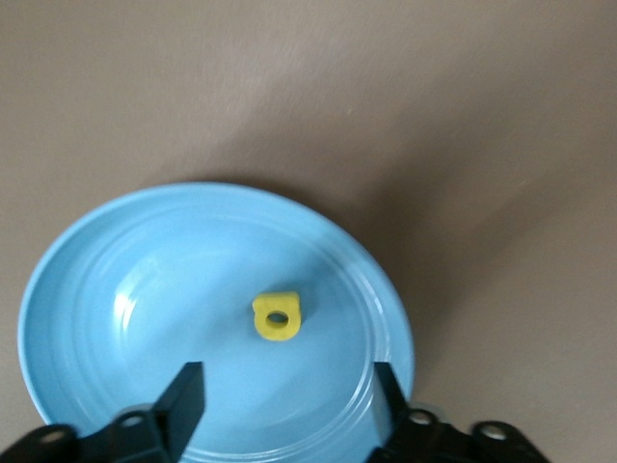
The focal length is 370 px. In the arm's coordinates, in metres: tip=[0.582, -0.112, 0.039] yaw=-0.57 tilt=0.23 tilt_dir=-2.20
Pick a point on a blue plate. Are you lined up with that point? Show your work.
Blue plate: pixel (116, 289)
Where the gripper would land: (292, 336)
Error right in the picture ≈ -0.092 m
Error up in the picture ≈ 0.024 m
Picture right, in the arm's axes = (cos(yaw), sin(yaw)) = (cos(-0.57), sin(-0.57)) = (0.842, -0.540)
Picture up, in the arm's axes = (-sin(yaw), cos(yaw)) = (0.540, 0.842)
Move = error right × picture right + error up × picture up = -0.092 × (0.842, -0.540) + 0.024 × (0.540, 0.842) = (-0.065, 0.070) m
Goal = tip + move = (0.582, -0.112) + (-0.065, 0.070) = (0.517, -0.042) m
Length of the move = √((-0.065)² + 0.070²) = 0.096 m
Lined up (within 0.02 m)? 0.096 ≥ 0.02, so no
